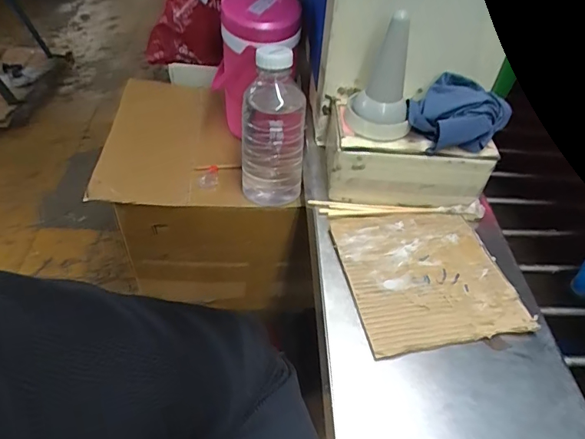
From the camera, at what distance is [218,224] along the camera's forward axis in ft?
2.362

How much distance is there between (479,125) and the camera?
0.531 meters

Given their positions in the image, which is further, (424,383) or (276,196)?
(276,196)

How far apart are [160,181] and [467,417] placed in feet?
2.373

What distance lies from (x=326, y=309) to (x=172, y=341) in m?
0.292

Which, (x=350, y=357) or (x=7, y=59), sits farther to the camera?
(x=7, y=59)

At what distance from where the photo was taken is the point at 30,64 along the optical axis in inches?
84.38

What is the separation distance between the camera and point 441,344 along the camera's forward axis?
1.491 ft

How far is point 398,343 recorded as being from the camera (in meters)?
0.449

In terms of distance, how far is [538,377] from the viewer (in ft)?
1.445

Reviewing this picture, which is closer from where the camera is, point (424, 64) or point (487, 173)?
point (487, 173)

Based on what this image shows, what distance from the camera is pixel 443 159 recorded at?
544 millimetres

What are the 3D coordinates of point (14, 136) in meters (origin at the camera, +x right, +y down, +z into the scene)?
(-1.105, -0.331, 1.813)

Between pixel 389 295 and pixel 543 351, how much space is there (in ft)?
0.525

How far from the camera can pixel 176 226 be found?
72.5 centimetres

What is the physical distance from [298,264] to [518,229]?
14.28 inches

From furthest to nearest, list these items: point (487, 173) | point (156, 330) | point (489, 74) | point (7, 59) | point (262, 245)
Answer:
point (7, 59), point (262, 245), point (489, 74), point (487, 173), point (156, 330)

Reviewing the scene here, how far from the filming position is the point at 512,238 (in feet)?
2.067

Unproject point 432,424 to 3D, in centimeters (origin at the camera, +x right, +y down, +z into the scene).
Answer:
(12.3, 18.0, 40.0)

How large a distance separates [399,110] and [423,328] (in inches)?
10.04

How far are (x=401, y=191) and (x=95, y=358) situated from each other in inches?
18.49

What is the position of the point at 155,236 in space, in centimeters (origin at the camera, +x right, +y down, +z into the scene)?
(-22.2, 2.7, 74.1)

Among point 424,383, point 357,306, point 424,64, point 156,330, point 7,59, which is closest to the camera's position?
point 156,330
